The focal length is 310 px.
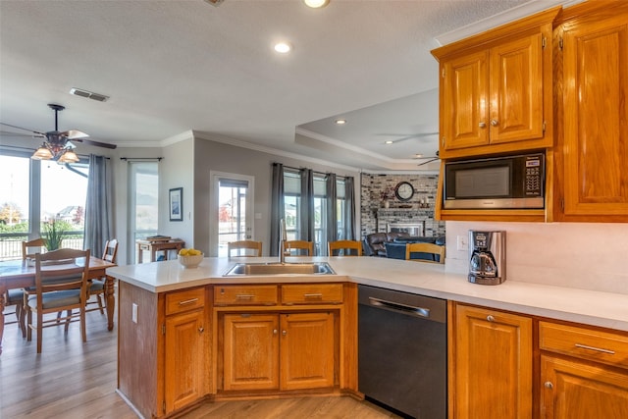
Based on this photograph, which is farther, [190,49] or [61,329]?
[61,329]

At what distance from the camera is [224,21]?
6.79ft

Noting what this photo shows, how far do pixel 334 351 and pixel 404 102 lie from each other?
320 centimetres

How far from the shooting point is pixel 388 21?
81.0 inches

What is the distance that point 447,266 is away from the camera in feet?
7.80

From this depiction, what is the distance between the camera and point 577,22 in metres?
1.69

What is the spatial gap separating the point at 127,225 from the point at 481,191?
5790mm

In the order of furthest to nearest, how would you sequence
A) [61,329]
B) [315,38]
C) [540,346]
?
[61,329], [315,38], [540,346]

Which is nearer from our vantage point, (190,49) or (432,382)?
(432,382)

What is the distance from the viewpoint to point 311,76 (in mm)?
2910

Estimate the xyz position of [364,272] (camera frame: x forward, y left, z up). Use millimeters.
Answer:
(2348, -381, -474)

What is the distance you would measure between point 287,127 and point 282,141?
0.93 m

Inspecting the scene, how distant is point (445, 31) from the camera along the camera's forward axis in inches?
85.9

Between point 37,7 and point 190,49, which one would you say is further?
point 190,49

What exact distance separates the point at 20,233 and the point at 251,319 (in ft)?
16.1

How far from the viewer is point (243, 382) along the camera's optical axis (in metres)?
2.22

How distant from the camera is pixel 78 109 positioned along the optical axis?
3854 millimetres

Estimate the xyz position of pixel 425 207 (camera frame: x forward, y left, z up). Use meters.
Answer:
(9.16, -3.28, 0.06)

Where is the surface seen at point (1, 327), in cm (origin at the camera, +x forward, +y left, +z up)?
(296, 297, -112)

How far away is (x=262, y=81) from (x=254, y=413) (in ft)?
9.22

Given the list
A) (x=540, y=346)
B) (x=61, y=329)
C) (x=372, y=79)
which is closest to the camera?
(x=540, y=346)

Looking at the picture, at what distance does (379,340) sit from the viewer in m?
2.12

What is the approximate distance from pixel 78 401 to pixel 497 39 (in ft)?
12.2
